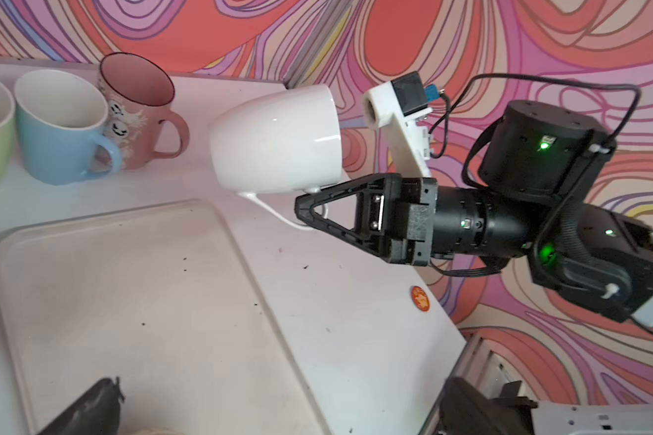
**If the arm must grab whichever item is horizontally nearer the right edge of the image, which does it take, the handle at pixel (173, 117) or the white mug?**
the white mug

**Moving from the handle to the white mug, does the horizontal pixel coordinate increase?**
yes

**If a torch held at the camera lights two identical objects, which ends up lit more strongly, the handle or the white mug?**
the white mug

